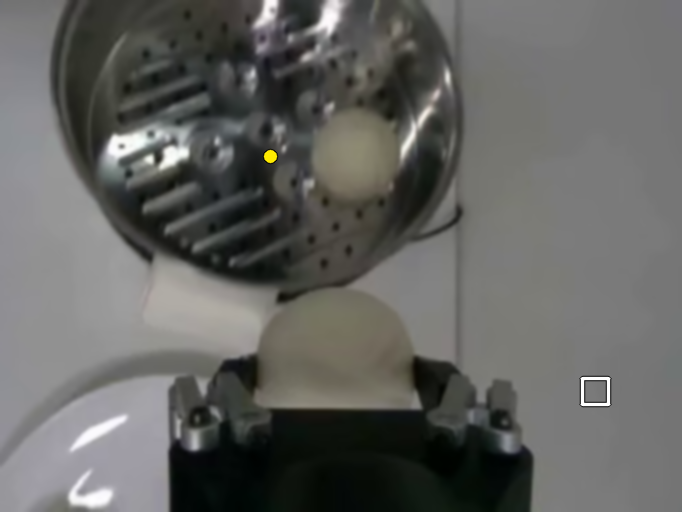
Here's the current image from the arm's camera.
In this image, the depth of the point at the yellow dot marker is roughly 390 mm.
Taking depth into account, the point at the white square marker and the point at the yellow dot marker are 501 mm apart.
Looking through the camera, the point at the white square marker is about 589 mm away.
